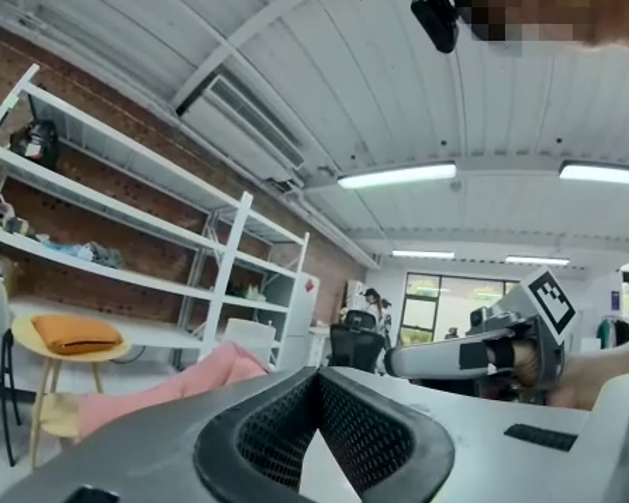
Question: Estimate how far the surface at (170, 96) lies from the surface at (142, 371) in the physical scene. (Unit: feet) Leave out the unit.
Answer: 9.2

Question: Depth to the surface at (337, 78), please. (Unit: feet) Leave out the unit.
Answer: 4.9

Question: Estimate depth: the surface at (170, 96). (Unit: feet) Leave out the unit.
Answer: 5.9

Question: Is distance camera to the surface at (272, 278) smaller than 5 feet?
Answer: No

Question: In three-dimensional space, how far apart are the surface at (272, 278) and the surface at (346, 227)? (Unit: feet) Leave out the unit.
Answer: 7.7

Question: Depth to the surface at (142, 371), please. (Unit: feet) Leave out the unit.
Answer: 4.6

Question: Would you say the surface at (346, 227) or the surface at (380, 182) is farther from the camera?
Answer: surface at (346, 227)

